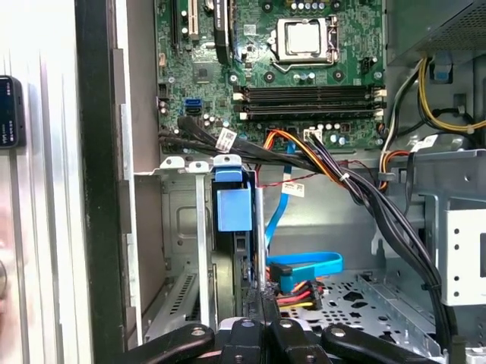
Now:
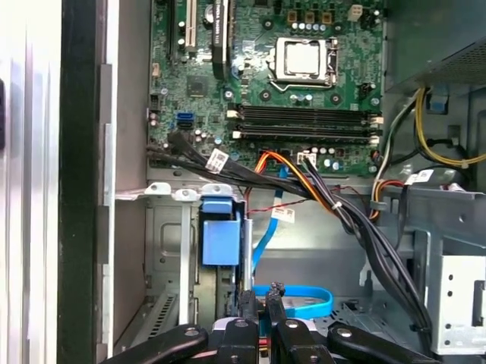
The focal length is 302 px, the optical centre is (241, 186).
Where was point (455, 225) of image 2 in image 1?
[461, 185]
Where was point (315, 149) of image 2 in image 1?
[321, 126]
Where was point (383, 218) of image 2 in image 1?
[391, 188]
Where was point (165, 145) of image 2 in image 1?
[176, 131]
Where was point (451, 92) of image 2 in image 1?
[454, 60]
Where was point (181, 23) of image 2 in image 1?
[183, 13]
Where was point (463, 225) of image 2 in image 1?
[468, 184]
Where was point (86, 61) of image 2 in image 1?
[99, 47]
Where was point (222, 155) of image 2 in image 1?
[231, 134]
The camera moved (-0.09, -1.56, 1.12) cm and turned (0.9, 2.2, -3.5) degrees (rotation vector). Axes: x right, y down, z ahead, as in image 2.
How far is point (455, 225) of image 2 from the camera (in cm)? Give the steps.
Match in image 1: (461, 185)
Lens distortion: small
Without the rotation = (461, 185) rotated by (-0.9, -2.2, 3.5) degrees = (443, 202)
Disparity in y = 202 − 225 = -23 px
Pixels from centre = 202 − 186 = 16 px
Depth = (focal length × move down − pixels from centre × move ahead) ÷ disparity = (302 × (-1.56) − 16 × 1.12) ÷ (-23) = (-471.12 − 17.92) ÷ (-23) = -489.04 ÷ (-23) = 21.3 cm
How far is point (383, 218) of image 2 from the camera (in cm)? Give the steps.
Match in image 1: (391, 188)
Lens distortion: small
Without the rotation = (391, 188) rotated by (-0.9, -2.2, 3.5) degrees = (376, 201)
Disparity in y = 201 − 218 = -17 px
Pixels from centre = 201 − 186 = 15 px
Depth = (focal length × move down − pixels from centre × move ahead) ÷ disparity = (302 × (-1.56) − 15 × 1.12) ÷ (-17) = (-471.12 − 16.8) ÷ (-17) = -487.92 ÷ (-17) = 28.7 cm
